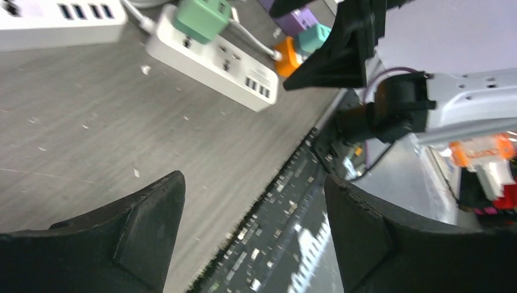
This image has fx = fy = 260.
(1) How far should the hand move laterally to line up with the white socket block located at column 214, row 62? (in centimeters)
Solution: Probably 4.5 cm left.
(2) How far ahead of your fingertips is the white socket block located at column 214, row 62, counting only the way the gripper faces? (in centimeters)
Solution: Around 17.3 cm to go.
